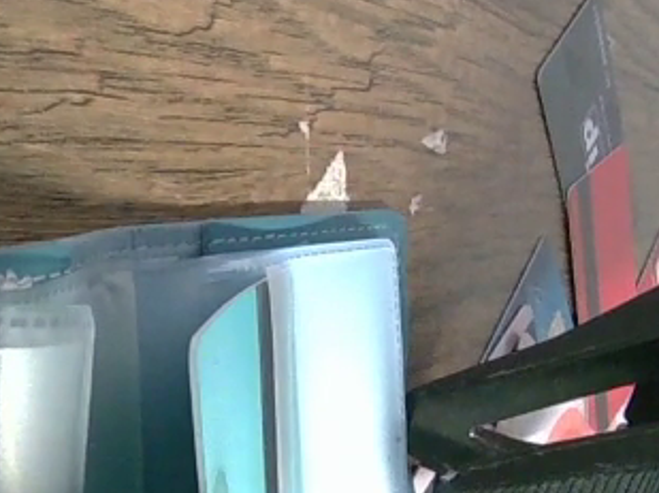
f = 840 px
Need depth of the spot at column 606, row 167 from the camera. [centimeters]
approx. 27.9 cm
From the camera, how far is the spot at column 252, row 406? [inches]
approx. 4.8 in
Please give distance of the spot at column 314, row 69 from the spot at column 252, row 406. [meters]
approx. 0.061 m
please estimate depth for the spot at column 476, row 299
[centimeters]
approx. 20.6 cm
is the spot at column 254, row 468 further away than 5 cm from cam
yes
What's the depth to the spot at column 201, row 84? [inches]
approx. 5.0 in
